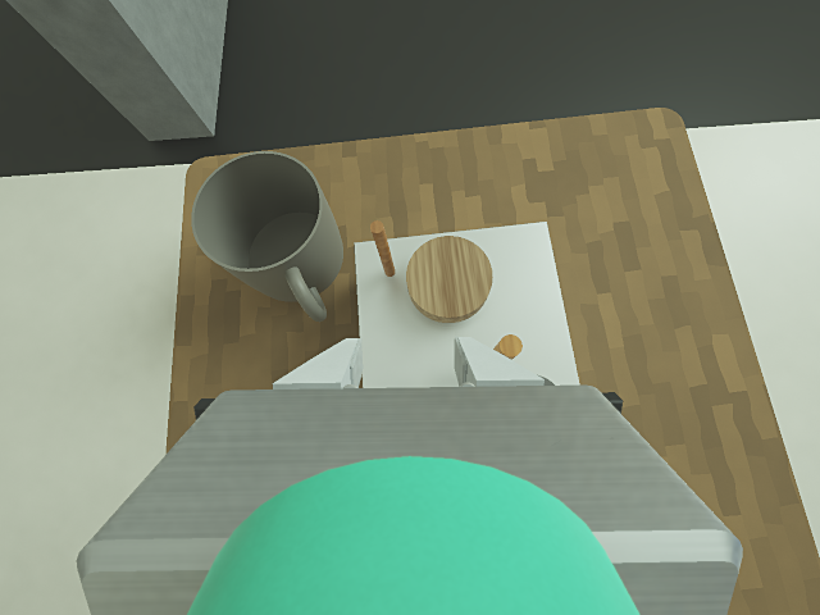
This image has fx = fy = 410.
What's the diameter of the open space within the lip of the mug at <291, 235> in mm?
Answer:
Approx. 84 millimetres.
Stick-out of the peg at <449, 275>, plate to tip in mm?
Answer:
Approx. 15 millimetres.
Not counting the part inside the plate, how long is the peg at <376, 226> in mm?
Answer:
Approx. 66 millimetres.
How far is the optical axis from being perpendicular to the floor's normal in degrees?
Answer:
Approx. 74°.
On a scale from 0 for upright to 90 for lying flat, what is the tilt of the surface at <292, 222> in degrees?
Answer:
Approx. 90°.
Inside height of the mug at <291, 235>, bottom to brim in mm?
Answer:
Approx. 78 millimetres.
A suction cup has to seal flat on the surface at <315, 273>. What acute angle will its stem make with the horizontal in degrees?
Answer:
Approx. 2°.
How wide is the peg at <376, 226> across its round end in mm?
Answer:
Approx. 7 millimetres.
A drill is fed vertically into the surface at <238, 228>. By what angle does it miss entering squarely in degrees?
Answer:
Approx. 87°.
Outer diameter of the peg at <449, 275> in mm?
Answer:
Approx. 53 millimetres.
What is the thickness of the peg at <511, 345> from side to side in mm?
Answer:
Approx. 11 millimetres.
